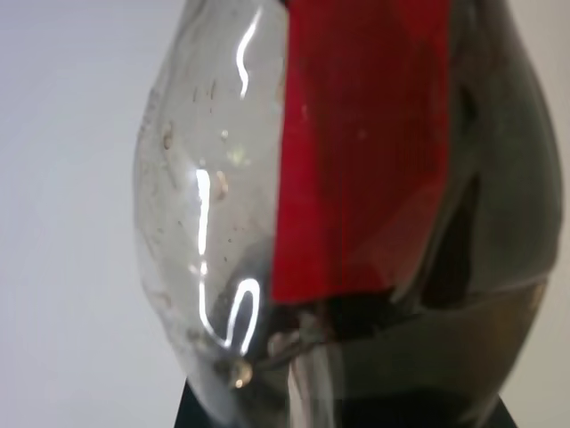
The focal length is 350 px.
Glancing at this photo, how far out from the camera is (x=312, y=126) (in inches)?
5.25

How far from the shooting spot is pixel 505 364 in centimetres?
15.4

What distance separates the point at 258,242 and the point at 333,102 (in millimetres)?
62

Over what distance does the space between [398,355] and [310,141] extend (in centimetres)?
8.6

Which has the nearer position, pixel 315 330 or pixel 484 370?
pixel 315 330

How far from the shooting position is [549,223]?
15.9cm

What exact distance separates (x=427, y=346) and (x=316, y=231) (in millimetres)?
50

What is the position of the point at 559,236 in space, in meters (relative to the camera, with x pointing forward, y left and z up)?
(0.163, -0.129, -0.009)

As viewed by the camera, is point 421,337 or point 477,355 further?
point 477,355

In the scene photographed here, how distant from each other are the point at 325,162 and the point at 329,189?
0.01 m

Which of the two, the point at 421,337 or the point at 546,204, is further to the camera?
the point at 546,204

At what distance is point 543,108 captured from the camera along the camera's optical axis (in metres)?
0.16

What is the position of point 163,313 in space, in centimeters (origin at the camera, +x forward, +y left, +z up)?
(18.9, 6.5, -5.1)

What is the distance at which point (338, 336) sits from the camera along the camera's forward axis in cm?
6.6

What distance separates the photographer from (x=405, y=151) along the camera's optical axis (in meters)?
0.14

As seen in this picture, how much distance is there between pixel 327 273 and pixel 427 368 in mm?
49

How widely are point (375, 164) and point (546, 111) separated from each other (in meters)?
0.10

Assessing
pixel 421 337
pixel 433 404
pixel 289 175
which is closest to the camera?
pixel 433 404

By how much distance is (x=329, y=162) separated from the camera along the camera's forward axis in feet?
0.42

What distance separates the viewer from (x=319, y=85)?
13.7 cm

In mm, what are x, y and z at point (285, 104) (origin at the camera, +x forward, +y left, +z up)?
(140, 0, 45)

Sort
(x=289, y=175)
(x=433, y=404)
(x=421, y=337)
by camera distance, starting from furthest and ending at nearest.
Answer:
(x=289, y=175) > (x=421, y=337) > (x=433, y=404)

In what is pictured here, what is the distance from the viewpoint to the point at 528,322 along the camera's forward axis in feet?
0.53
